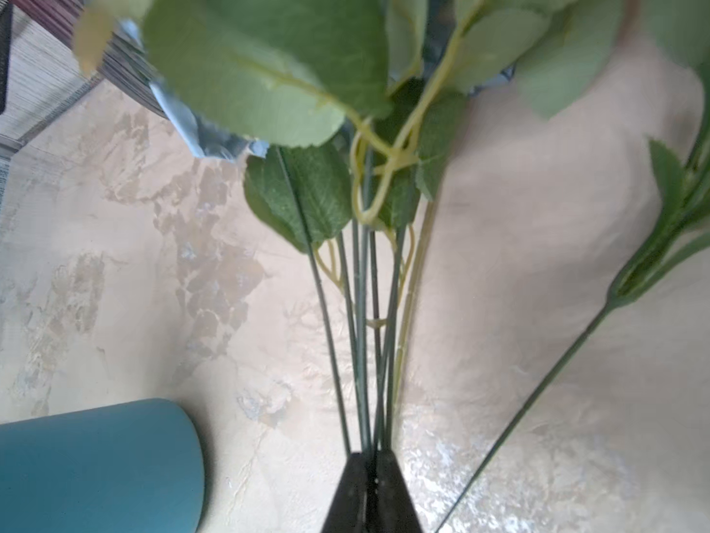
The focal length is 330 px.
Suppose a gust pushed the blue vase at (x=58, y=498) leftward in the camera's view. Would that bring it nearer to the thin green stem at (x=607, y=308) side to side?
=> no
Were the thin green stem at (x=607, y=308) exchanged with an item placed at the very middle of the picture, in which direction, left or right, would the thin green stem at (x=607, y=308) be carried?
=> left
